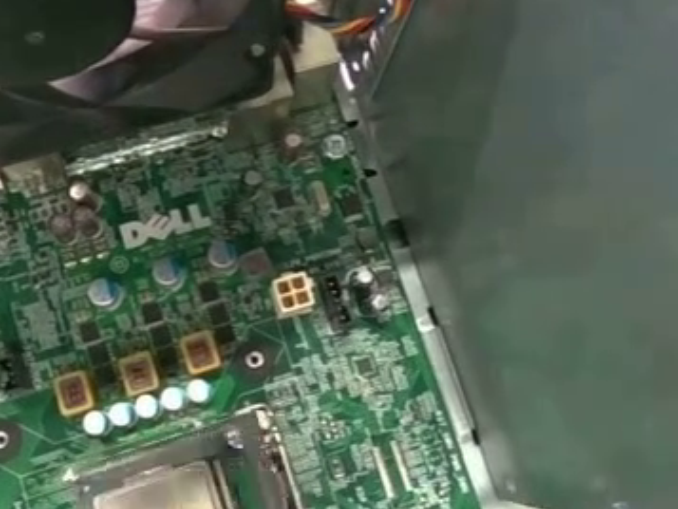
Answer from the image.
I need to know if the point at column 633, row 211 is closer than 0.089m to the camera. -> no
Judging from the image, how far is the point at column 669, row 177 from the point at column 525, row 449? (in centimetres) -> 10.4cm
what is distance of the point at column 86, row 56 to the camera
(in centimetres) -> 14.1cm
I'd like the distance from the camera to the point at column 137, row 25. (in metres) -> 0.168m
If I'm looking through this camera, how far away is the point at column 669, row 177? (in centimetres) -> 11.5cm
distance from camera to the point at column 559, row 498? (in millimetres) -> 186mm
